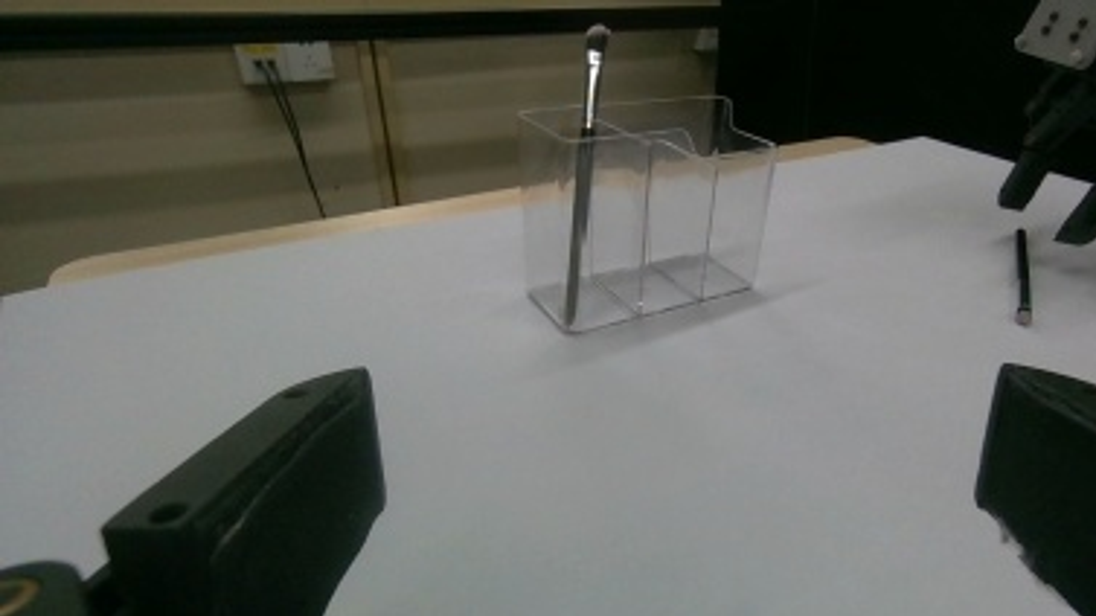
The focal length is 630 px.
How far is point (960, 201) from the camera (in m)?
0.526
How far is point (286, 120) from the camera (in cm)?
129.7
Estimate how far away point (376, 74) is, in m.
1.370
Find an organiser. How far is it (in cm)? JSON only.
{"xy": [649, 204], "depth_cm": 30.8}
